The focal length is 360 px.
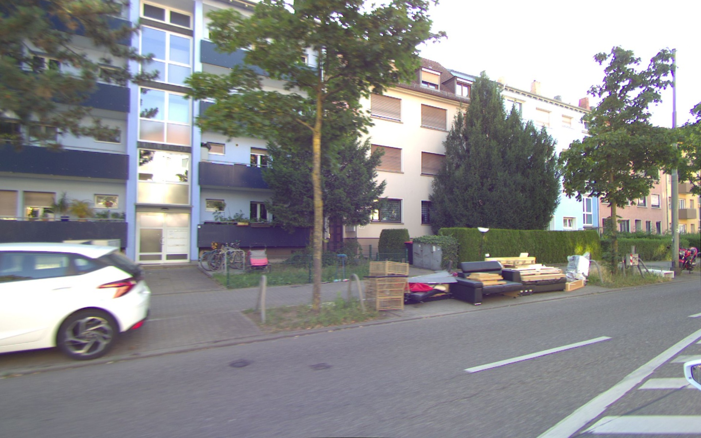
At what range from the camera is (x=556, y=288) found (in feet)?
33.9

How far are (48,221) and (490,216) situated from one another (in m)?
19.4

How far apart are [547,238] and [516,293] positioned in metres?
9.98

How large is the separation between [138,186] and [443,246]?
45.0 feet

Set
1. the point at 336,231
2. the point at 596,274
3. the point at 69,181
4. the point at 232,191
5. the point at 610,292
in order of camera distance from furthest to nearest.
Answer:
the point at 336,231 > the point at 232,191 > the point at 69,181 > the point at 596,274 > the point at 610,292

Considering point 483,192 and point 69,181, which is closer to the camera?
point 69,181

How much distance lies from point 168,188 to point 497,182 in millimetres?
16359

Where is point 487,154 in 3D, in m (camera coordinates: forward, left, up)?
(19.40, -7.27, 3.50)

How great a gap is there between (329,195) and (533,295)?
748 centimetres

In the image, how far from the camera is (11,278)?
4.40 m

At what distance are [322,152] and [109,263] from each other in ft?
15.8

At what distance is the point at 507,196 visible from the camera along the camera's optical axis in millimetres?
18587

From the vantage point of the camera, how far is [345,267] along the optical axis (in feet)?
46.7

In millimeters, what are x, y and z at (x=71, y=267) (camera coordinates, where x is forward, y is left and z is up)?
(4766, 3734, -588)

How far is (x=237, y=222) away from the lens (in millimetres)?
17078

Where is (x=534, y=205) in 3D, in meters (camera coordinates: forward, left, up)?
(19.07, -9.61, 0.83)

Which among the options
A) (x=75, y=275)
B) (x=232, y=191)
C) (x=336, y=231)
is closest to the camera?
(x=75, y=275)

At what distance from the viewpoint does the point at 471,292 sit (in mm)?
8420

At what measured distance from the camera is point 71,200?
593 inches

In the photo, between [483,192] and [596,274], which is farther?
[483,192]

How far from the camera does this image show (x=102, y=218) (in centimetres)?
1552

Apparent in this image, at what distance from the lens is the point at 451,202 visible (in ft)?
66.1

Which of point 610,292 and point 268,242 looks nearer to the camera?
point 610,292
